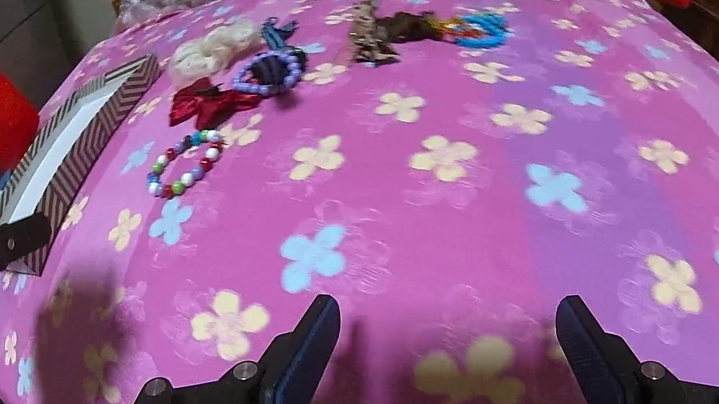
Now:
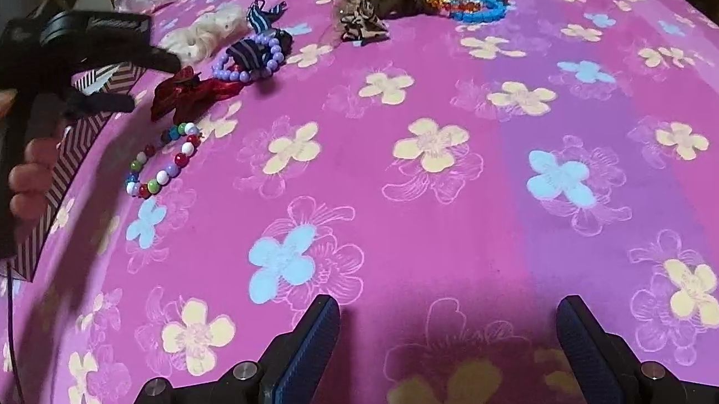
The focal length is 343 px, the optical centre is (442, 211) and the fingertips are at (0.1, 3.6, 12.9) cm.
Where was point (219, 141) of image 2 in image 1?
[244, 148]
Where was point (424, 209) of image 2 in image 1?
[441, 213]
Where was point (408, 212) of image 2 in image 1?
[426, 214]
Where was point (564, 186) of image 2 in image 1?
[560, 195]
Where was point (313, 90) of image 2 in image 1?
[332, 106]
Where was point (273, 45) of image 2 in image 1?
[290, 62]
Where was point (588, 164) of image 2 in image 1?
[579, 176]
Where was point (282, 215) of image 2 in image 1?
[311, 216]
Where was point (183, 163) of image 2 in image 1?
[208, 166]
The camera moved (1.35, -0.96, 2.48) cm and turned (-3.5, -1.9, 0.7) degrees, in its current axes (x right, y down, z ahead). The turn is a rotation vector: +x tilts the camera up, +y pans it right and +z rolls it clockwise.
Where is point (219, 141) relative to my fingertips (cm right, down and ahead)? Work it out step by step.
Match in image 1: (244, 148)
Lens distortion: too large to triangulate
Depth: about 19.7 cm
Right of the camera: about -15.4 cm
Down from the camera: about -4.8 cm
Offset = (right, down, depth) - fingertips = (-15.4, -4.8, 19.7) - (0.1, 3.6, 12.9) = (-15.5, -8.4, 6.8) cm
Would closing now pinch that exact spot? no
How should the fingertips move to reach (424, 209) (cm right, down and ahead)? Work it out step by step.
Match in image 1: (441, 213)
Lens distortion: small
With the camera's turn undone = (441, 213) rotated by (3.5, 1.9, -0.7) degrees = (452, 192)
Shift in x = 452 - 424 = 28 px
Pixels from centre = 452 - 442 = 10 px
Depth = (focal length * move right - pixels from centre * move ahead) / shift = (343 * 1.35 - 10 * 2.48) / 28 = (463.05 - 24.8) / 28 = 438.25 / 28 = 15.7 cm
Right of the camera = (x - centre x) * depth / focal length = (424 - 442) * 15.7 / 343 = -0.8 cm
Down from the camera = (y - centre y) * depth / focal length = (209 - 211) * 15.7 / 343 = -0.1 cm
Offset = (right, down, depth) - fingertips = (-0.8, -0.1, 15.7) - (0.1, 3.6, 12.9) = (-0.9, -3.7, 2.8) cm
Would closing now pinch that exact spot? no
